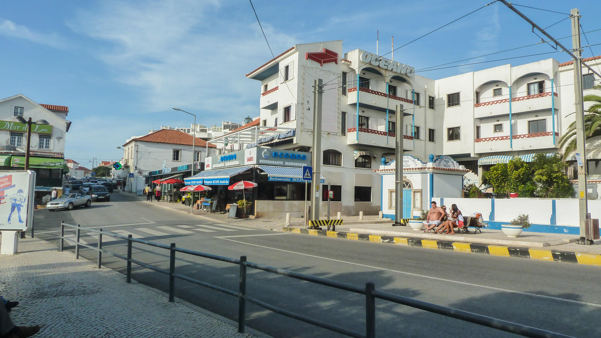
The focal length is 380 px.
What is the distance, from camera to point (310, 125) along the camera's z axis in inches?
1183

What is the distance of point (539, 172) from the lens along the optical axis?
84.3 ft

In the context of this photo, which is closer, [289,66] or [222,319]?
[222,319]

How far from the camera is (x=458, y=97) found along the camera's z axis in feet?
118

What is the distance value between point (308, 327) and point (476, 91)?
34.9 meters

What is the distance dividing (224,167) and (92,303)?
87.8 ft

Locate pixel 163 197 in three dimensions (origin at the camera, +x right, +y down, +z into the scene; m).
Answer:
(-16.51, 3.39, 45.44)

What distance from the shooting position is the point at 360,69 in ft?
105

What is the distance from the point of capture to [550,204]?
16875 mm

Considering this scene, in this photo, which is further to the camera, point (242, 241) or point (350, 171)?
point (350, 171)

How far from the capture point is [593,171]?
2786 cm

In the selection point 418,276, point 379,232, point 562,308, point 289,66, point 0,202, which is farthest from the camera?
point 289,66

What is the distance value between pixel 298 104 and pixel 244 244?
18.6 m

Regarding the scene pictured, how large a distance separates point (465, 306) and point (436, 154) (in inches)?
1337

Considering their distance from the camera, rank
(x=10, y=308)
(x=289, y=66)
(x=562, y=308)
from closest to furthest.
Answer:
(x=10, y=308), (x=562, y=308), (x=289, y=66)

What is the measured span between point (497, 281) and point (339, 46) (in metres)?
27.4

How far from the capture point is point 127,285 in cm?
679

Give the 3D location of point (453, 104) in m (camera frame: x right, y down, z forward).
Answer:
(14.78, -6.24, 36.47)

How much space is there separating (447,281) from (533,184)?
22.4 metres

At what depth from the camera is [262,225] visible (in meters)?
21.6

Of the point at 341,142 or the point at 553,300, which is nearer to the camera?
the point at 553,300

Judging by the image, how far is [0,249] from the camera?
415 inches

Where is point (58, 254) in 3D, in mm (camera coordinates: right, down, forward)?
(-6473, 2300, 10102)
